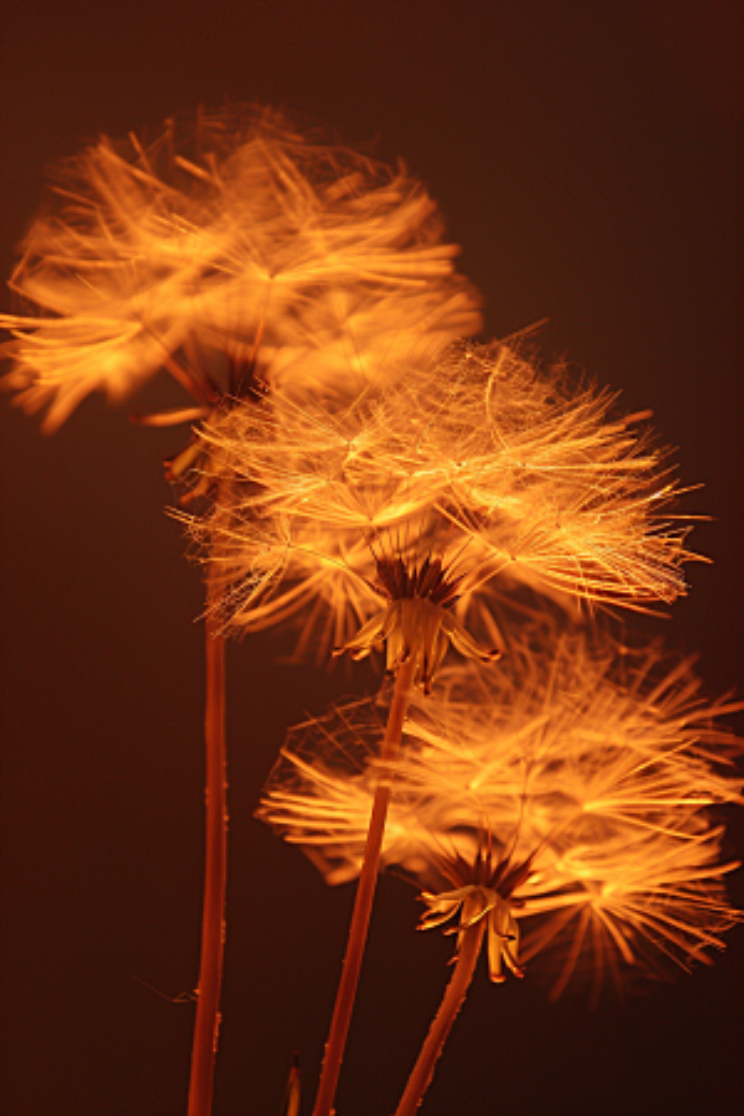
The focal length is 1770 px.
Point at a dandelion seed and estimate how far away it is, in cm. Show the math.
Pixel: (437, 504)
Endpoints: (194, 524), (670, 494)
Apparent size = √((670 − 194)² + (524 − 494)²) = 477 px
Physical size ≈ 4.2 cm
Depth = focal length × physical size ÷ apparent size = 1770 × 4.2 ÷ 477 = 15.6 cm
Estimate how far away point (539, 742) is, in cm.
17.2
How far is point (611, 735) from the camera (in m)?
0.171
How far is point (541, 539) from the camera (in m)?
0.154
